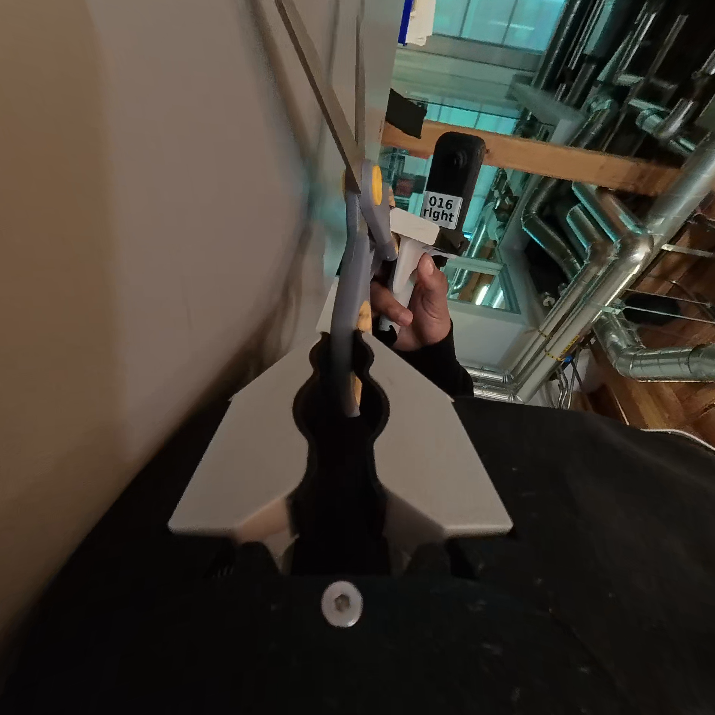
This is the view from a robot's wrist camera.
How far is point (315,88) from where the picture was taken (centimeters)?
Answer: Point (315,88) has a depth from the camera of 11.2 centimeters.
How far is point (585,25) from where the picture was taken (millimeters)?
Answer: Point (585,25) is at a depth of 4402 millimeters.
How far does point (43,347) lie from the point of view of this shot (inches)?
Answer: The distance from the camera to point (43,347) is 1.8 inches.
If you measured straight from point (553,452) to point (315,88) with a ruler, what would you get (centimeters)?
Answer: Taking depth into account, point (553,452) and point (315,88) are 27.1 centimeters apart.
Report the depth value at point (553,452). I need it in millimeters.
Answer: In camera coordinates, point (553,452) has a depth of 263 millimeters.
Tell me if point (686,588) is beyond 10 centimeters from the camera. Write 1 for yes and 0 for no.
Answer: 1
